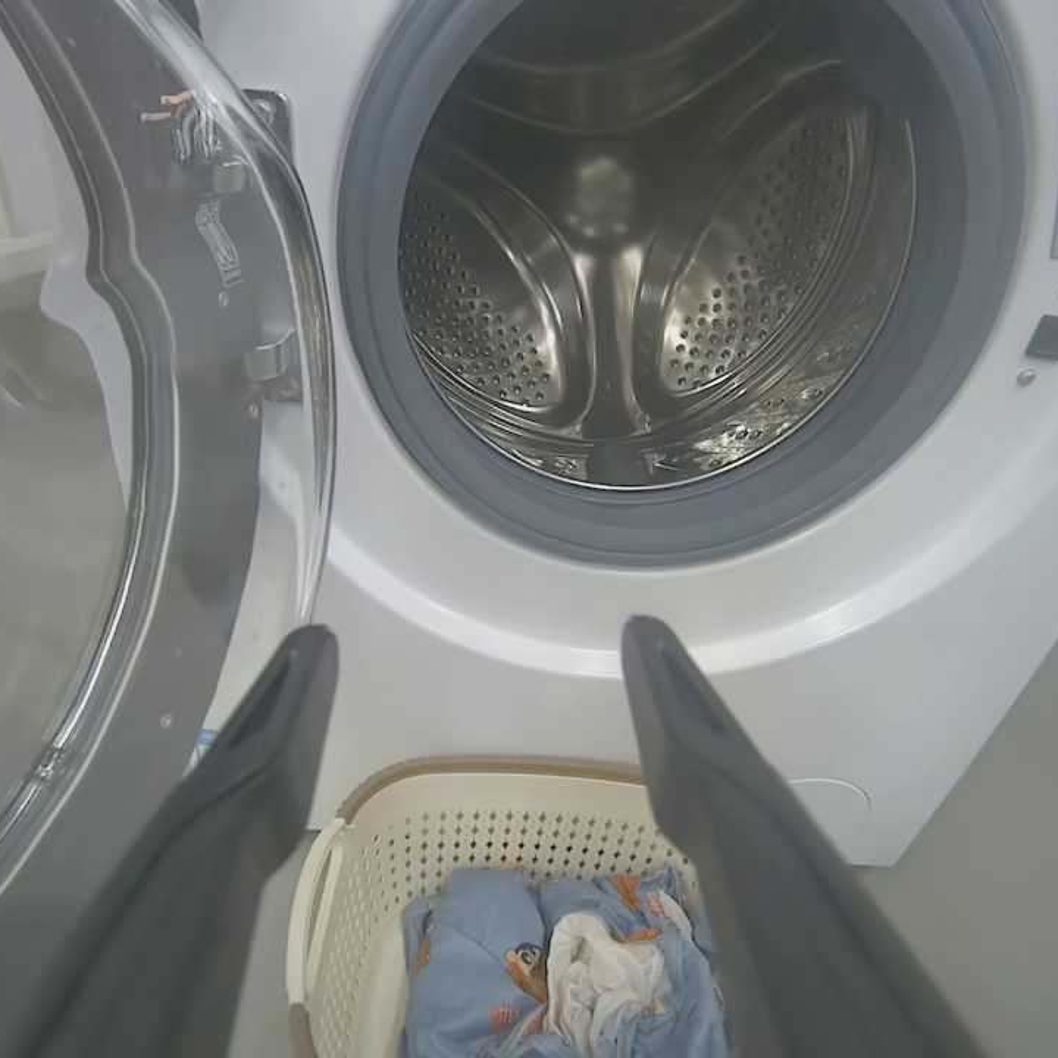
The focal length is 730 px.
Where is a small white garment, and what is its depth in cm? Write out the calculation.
Position in the image: (607, 979)
Edge pixels: (547, 967), (653, 1013)
Span in the image = sqrt((653 - 547)^2 + (1013 - 967)^2) = 116 px
Physical span ≈ 6.6 cm
Distance = focal length * physical span / span in the image = 730 * 6.6 / 116 = 41.5 cm
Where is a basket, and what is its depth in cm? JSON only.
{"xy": [548, 817], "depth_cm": 51.4}
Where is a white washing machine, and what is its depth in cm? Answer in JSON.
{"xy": [829, 468], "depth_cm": 40.6}
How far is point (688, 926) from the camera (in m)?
0.469
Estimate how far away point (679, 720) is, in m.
0.086
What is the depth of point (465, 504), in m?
0.419
